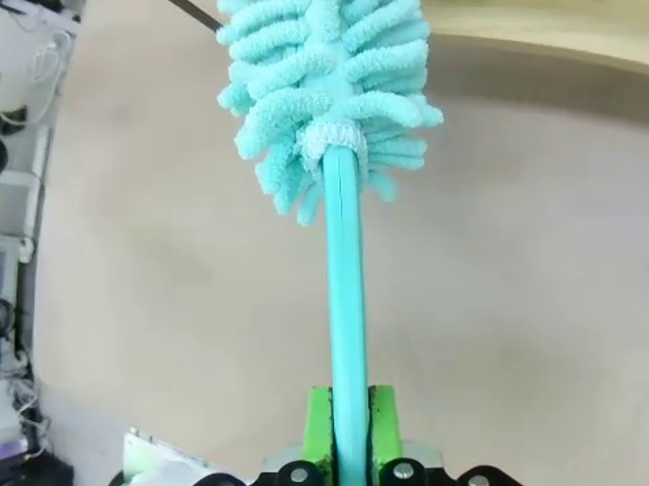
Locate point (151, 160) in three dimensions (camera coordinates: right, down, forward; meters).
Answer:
(-0.210, -0.102, 0.581)

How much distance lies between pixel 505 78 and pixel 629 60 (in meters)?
0.172

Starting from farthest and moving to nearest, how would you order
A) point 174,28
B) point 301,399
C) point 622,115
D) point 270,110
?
point 174,28, point 301,399, point 622,115, point 270,110

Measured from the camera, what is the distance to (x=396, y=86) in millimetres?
152

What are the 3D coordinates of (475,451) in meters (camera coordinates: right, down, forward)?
(0.134, 0.180, 0.398)

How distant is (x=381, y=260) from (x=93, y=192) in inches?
16.44

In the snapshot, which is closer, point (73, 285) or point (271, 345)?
point (271, 345)

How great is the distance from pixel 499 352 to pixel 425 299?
79 mm

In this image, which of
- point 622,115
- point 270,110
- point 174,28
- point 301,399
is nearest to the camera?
point 270,110

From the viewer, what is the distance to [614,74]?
355mm

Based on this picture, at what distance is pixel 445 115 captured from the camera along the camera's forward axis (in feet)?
1.388

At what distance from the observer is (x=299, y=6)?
146mm

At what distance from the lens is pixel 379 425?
12.0 centimetres

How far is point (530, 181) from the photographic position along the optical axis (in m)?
0.388

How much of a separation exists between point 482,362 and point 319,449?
0.323 meters

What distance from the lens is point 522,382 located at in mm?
384

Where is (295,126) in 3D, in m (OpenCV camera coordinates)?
(-0.009, -0.034, 0.145)

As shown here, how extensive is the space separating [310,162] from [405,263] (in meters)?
0.306

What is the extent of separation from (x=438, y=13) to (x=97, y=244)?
52.5 centimetres

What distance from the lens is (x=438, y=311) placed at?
420 millimetres

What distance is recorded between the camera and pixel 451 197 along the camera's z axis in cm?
41.9

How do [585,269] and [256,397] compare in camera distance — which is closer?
[585,269]

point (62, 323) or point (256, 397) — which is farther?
point (62, 323)
